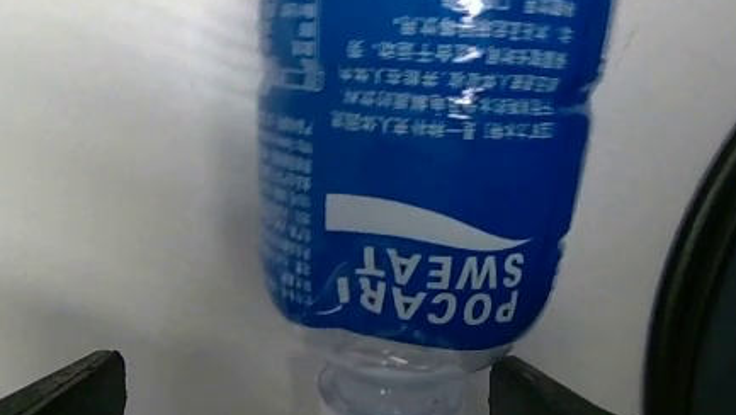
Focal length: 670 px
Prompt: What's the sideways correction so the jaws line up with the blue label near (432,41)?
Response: right: 21 millimeters

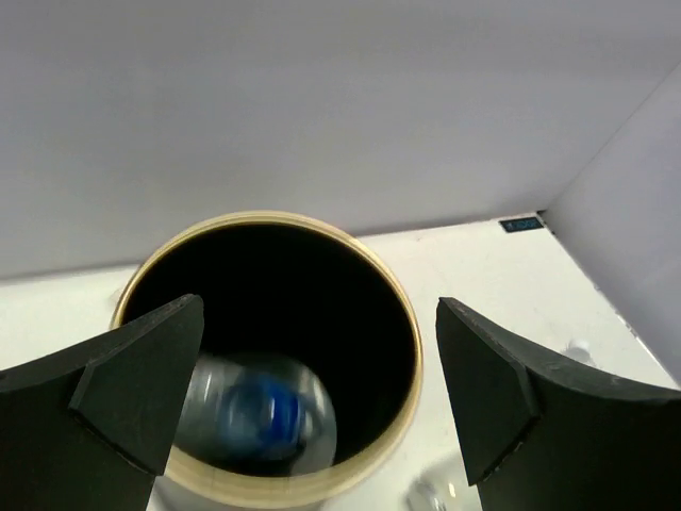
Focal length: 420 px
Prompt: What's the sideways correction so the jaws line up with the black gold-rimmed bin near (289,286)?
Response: left: 38 millimeters

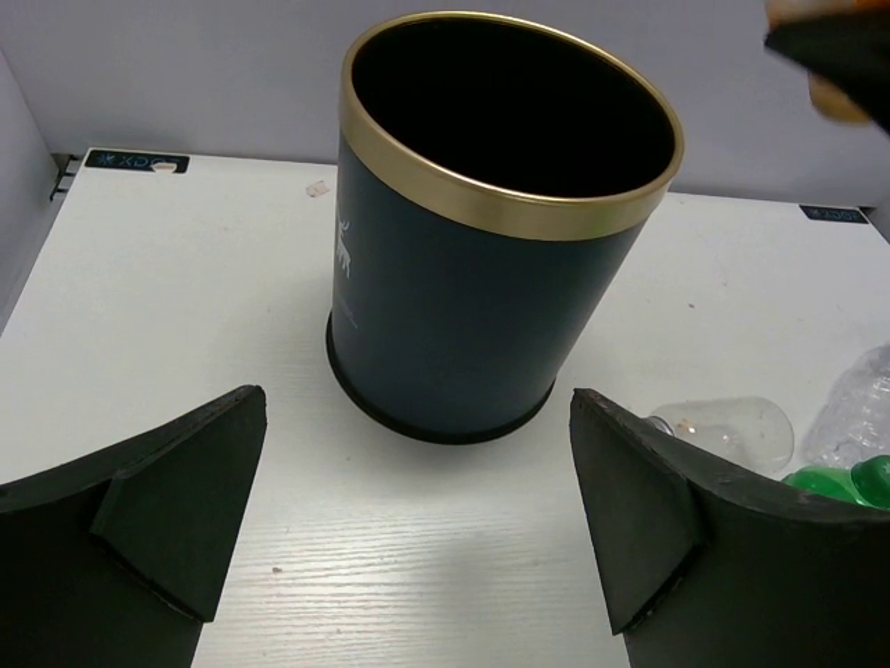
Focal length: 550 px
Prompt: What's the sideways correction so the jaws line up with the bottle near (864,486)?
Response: right: 284 millimeters

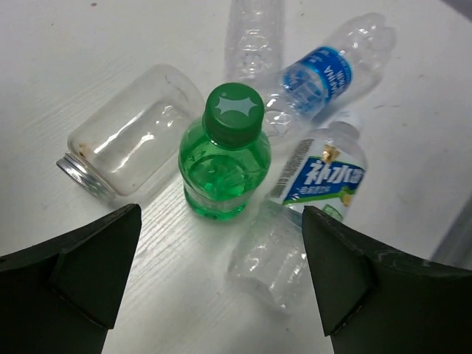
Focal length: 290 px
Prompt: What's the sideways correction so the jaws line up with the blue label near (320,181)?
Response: right: 79 millimeters

